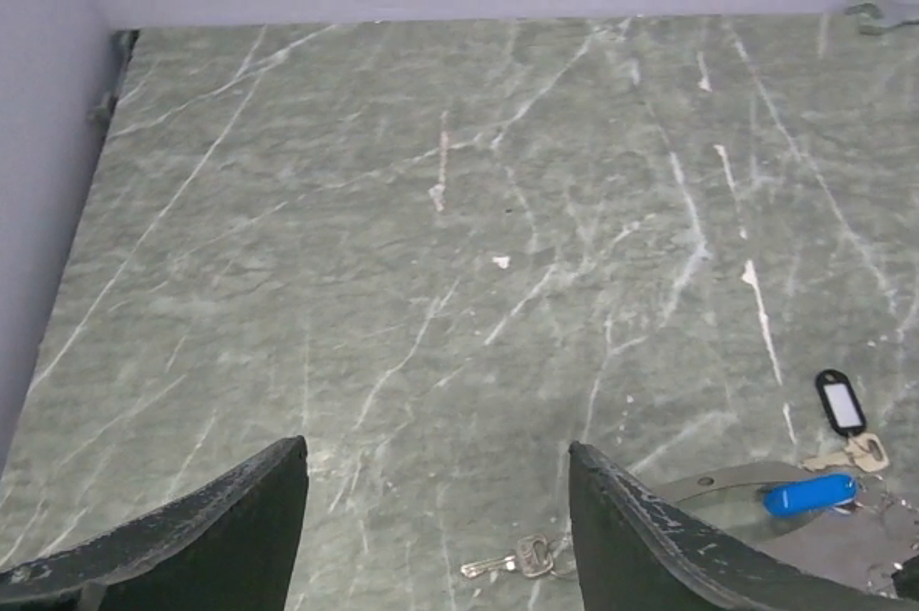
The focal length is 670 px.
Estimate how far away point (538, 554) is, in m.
0.39
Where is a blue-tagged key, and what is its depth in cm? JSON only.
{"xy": [822, 492], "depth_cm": 39.1}
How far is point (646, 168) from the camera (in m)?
0.52
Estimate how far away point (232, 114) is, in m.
0.56
